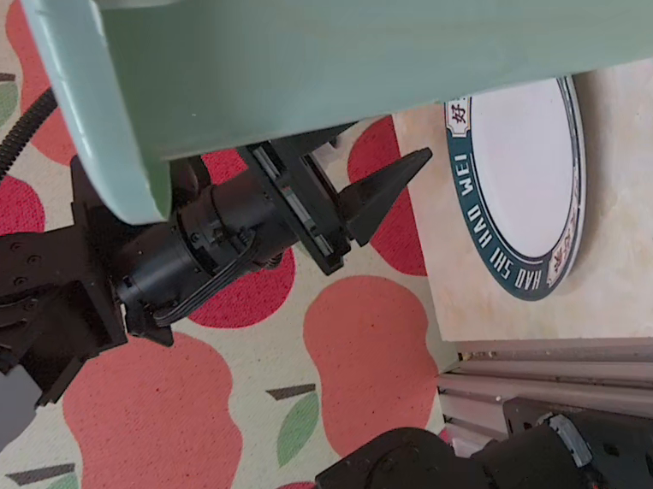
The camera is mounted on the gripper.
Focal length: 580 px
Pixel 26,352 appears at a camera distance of 37.0 centimetres.
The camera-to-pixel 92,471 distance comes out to 62.4 centimetres.
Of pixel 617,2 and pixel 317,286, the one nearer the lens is pixel 617,2.
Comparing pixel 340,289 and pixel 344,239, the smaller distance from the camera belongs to pixel 344,239.
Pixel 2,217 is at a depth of 64.9 centimetres.
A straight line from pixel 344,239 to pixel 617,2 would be 24.5 centimetres long.
